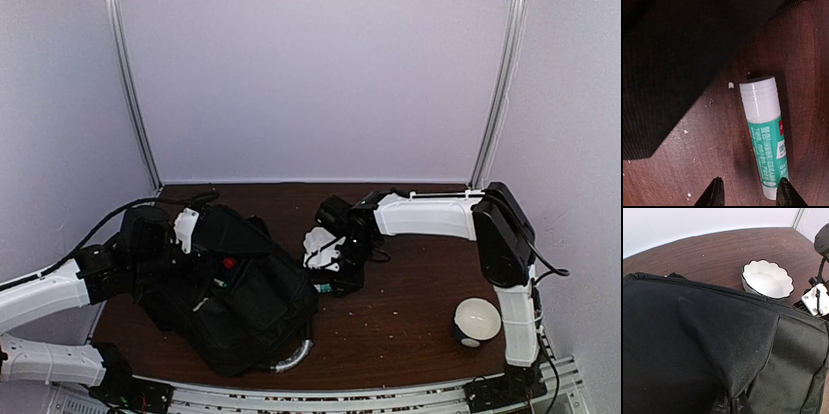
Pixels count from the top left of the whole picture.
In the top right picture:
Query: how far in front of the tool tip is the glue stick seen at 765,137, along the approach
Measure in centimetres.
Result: 0.9 cm
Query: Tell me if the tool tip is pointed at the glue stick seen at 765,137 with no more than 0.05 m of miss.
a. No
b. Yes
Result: b
